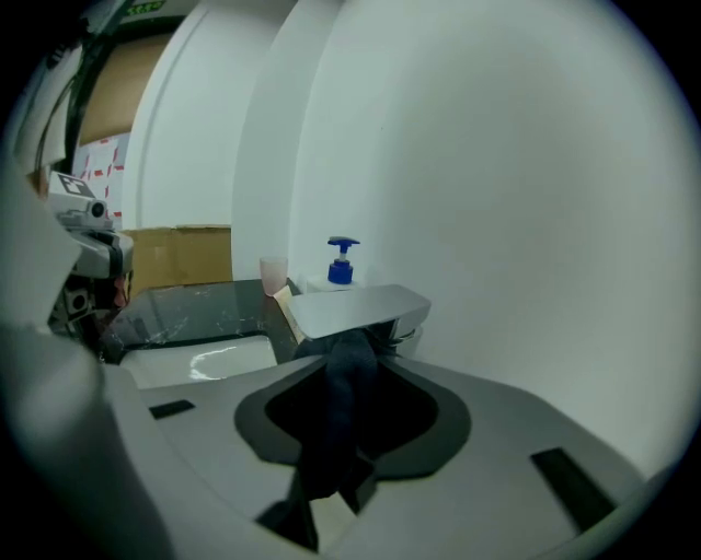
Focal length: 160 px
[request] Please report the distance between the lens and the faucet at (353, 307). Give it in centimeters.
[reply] ~10.8 centimeters.
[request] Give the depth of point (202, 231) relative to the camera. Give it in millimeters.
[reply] ~616 millimeters.
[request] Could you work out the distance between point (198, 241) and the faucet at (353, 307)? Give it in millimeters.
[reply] ~922 millimeters.
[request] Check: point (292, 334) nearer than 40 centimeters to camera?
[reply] Yep.
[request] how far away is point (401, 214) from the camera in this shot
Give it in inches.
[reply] ~7.6 inches.
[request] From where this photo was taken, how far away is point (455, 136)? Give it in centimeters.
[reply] ~12.1 centimeters.
